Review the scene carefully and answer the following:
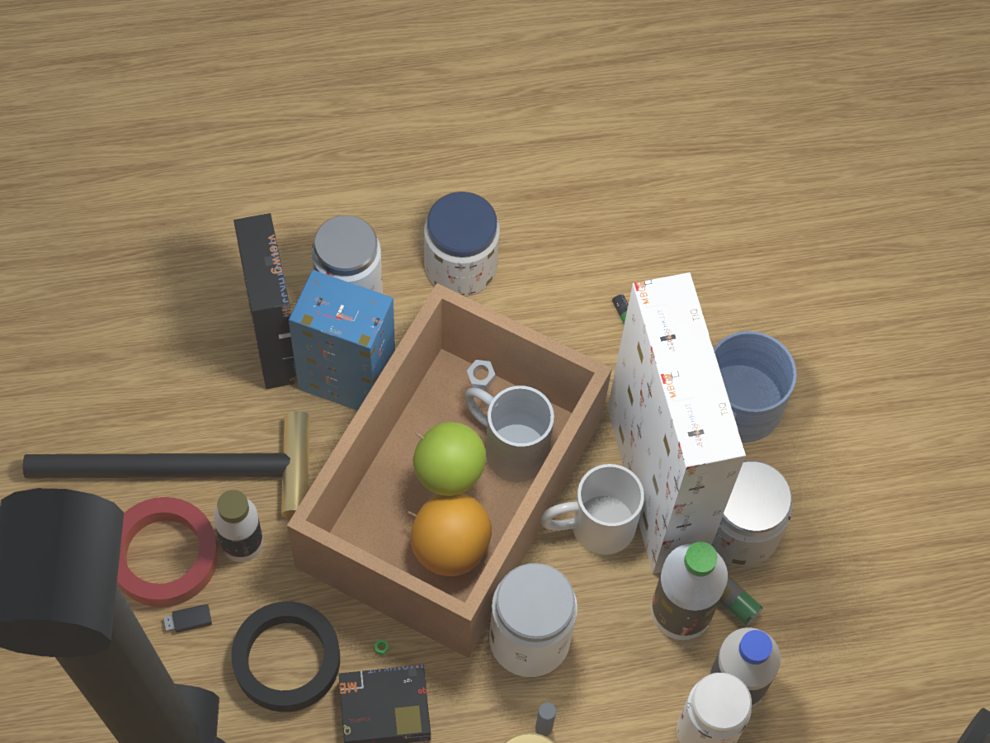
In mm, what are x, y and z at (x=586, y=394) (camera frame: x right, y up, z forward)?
(91, -23, 1909)

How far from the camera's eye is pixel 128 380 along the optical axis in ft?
6.666

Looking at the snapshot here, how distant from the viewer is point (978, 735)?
66.29 inches

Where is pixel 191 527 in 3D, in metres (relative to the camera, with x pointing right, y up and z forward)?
(-0.309, -0.159, 1.952)

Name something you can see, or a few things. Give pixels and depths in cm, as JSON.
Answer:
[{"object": "jar", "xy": [532, 620], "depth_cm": 180.3}, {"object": "bottle", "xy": [238, 527], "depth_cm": 187.3}]

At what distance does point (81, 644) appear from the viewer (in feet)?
4.138

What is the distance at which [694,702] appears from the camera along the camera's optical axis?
1.784 meters

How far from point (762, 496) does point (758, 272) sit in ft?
1.045

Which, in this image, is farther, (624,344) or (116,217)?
(116,217)

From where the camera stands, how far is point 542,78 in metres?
2.211

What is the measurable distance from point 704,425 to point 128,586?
1.996 feet

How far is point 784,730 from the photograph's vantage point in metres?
1.892

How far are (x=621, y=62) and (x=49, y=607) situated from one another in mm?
1205

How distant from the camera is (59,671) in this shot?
1.895 m

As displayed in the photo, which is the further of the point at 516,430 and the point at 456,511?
the point at 516,430

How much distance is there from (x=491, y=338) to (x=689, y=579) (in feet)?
1.104

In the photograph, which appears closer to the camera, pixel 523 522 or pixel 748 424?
pixel 523 522

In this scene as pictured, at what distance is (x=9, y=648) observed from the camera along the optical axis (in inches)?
50.07
